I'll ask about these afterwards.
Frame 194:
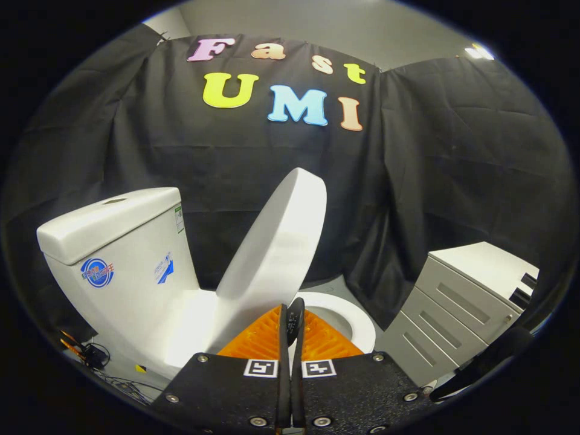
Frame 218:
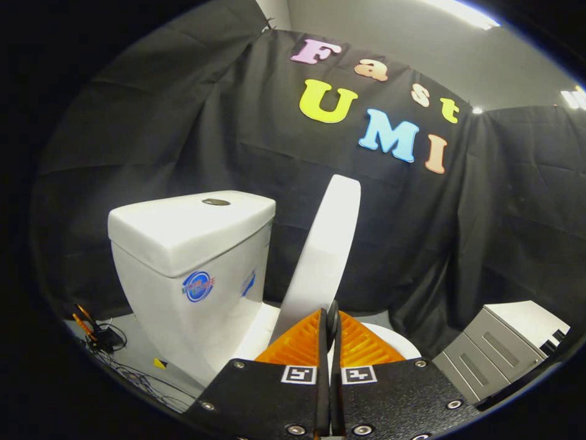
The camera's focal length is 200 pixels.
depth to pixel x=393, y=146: 101.4 cm
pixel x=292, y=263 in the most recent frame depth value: 105.1 cm
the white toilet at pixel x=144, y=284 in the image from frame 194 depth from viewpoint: 22.5 cm
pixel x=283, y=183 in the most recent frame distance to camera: 100.2 cm
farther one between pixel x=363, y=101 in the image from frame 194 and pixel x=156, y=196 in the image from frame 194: pixel x=363, y=101 in the image from frame 194
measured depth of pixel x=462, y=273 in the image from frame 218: 80.3 cm
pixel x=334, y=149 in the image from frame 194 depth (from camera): 110.2 cm
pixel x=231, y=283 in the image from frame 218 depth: 27.4 cm
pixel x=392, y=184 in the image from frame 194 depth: 104.7 cm
